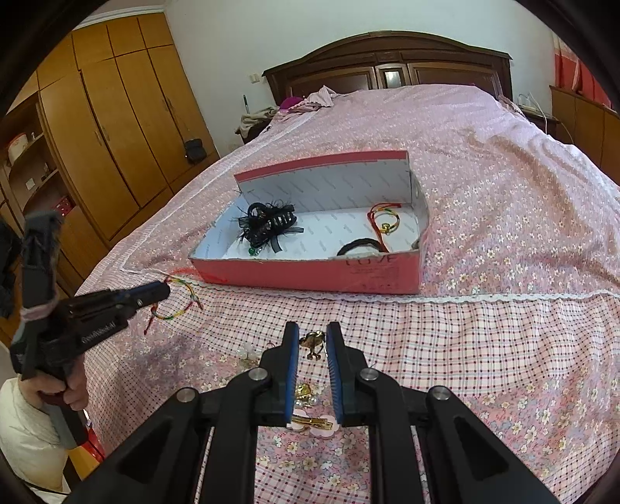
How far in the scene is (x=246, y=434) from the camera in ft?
0.166

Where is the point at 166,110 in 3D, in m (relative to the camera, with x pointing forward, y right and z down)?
(1.546, -1.351, -1.484)

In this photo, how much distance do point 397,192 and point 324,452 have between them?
0.310 meters

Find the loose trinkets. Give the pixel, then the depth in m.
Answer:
(310, 392), 0.171 m

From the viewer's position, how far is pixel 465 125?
1.801 ft

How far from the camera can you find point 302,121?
3.750 feet

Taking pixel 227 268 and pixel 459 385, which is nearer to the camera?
pixel 459 385

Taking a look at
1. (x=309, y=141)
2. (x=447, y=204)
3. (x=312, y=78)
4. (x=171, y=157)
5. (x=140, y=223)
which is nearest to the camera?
(x=447, y=204)

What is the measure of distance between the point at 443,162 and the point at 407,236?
0.272 metres

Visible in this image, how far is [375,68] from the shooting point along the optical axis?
1259mm

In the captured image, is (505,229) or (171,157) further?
(171,157)

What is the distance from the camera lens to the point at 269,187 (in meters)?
0.360

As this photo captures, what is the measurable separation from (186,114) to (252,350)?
2.556 metres

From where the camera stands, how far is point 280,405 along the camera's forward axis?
0.066 metres

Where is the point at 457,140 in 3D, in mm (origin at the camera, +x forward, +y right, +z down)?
(466, 380, -333)

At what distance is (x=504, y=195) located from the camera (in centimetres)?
25.6

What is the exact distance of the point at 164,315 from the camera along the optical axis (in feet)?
0.931

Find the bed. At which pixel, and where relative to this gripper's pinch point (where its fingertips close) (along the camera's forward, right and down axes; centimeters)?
(504,185), offset (14.5, 31.4, -17.2)

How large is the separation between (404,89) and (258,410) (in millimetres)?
1680
